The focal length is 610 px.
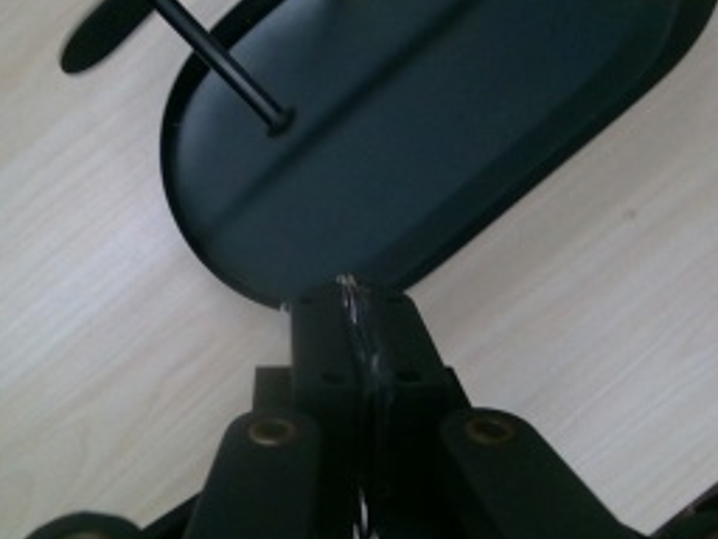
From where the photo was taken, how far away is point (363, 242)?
12.60 inches

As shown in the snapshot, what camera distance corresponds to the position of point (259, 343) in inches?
12.43

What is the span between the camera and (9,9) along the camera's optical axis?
0.29 meters

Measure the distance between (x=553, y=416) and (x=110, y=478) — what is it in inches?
9.53

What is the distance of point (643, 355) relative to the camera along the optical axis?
0.34 meters

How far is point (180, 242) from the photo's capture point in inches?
12.09

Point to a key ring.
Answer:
(351,327)

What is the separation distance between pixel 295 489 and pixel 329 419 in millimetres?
20

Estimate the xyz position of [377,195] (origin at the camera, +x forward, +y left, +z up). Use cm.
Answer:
(31.9, -0.8, 3.8)

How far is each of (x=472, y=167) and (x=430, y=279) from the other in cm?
6.1

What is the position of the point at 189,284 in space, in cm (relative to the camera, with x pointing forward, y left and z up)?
(30.9, 8.8, -0.8)

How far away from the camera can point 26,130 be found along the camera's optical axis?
0.961 feet

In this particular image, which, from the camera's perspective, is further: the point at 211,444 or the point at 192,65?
the point at 211,444

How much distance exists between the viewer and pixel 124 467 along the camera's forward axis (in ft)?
1.02

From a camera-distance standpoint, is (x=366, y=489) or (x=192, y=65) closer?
(x=366, y=489)

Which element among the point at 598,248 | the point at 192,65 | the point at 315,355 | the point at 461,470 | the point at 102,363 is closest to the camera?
the point at 461,470

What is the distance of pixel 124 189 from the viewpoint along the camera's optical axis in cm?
30.2

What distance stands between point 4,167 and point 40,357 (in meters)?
0.10
